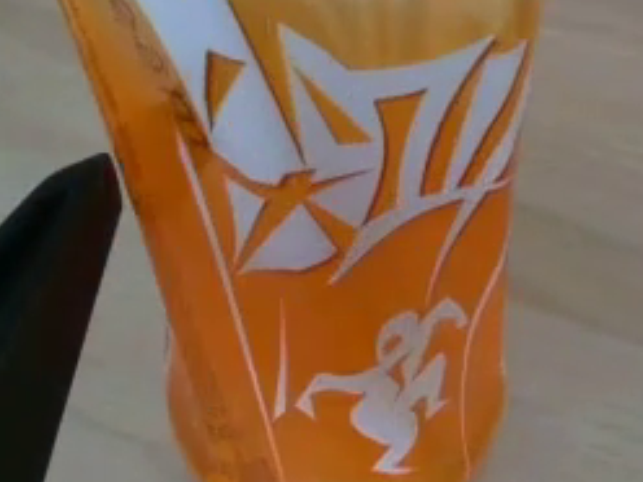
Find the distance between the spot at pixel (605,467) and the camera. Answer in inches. 7.0 inches
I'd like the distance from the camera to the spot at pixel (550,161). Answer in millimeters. 234 millimeters
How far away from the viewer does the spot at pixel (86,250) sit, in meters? 0.115 meters
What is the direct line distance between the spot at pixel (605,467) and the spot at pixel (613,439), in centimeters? 0.7 centimeters
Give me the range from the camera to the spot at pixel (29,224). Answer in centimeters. 10.5 centimeters
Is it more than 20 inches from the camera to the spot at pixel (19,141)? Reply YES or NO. NO
